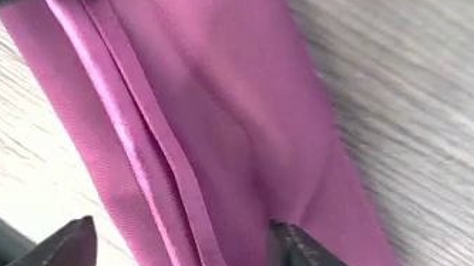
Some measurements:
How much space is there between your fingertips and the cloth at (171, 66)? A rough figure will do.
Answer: I estimate 57 millimeters.
